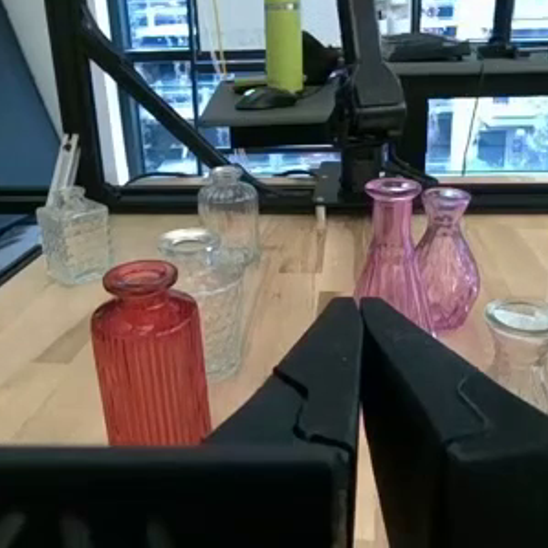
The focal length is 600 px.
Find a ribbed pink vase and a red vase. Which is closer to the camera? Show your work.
Ribbed pink vase: at (449, 272), depth: about 46.9 cm
Red vase: at (143, 325), depth: about 27.3 cm
Depths: 27.3 < 46.9
Closer to the camera: red vase
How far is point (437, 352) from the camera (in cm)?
8.0
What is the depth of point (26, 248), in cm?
68.3
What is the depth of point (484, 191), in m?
0.805
